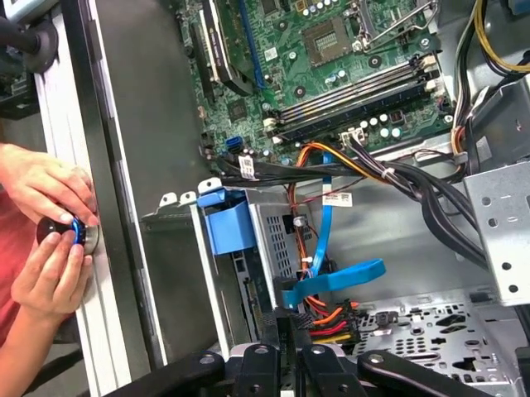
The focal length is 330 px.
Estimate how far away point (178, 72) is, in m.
0.360
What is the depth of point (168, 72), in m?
0.338
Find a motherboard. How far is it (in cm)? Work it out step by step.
Pixel: (290, 74)
Edge pixels: (193, 82), (442, 82)
Size in pixels = 442 − 193 = 249 px
Physical size ≈ 26.0 cm
Depth = focal length × physical size / size in pixels = 330 × 26.0 / 249 = 34.5 cm
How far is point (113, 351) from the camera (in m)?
0.456
